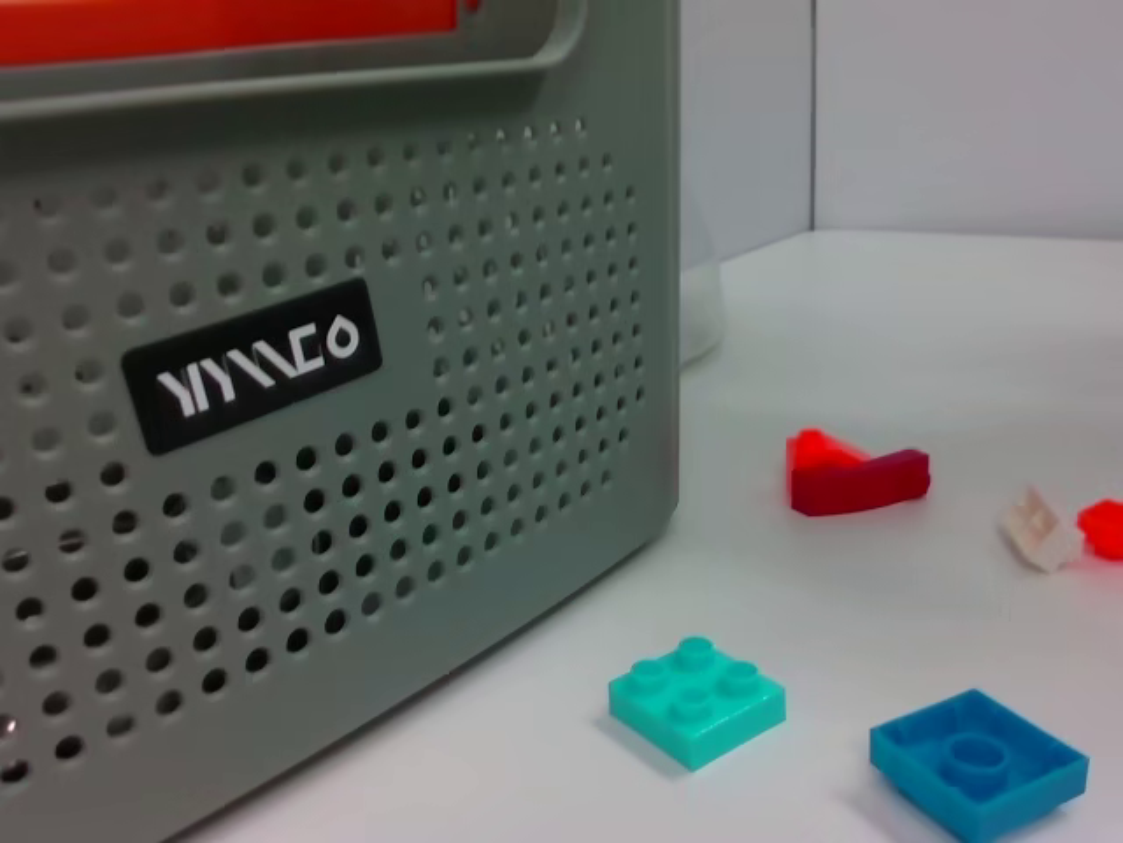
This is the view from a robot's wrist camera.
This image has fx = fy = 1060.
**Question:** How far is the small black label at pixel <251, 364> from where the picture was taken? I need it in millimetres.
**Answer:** 222 millimetres.

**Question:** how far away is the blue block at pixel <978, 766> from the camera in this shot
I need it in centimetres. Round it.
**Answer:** 23 centimetres.

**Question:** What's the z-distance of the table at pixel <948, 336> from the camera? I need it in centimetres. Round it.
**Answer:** 57 centimetres.

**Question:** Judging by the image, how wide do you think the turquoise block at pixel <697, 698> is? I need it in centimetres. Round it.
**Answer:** 3 centimetres.

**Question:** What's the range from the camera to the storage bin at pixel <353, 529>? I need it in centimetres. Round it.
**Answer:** 25 centimetres.

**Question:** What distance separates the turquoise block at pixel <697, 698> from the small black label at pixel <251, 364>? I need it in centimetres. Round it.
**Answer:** 13 centimetres.

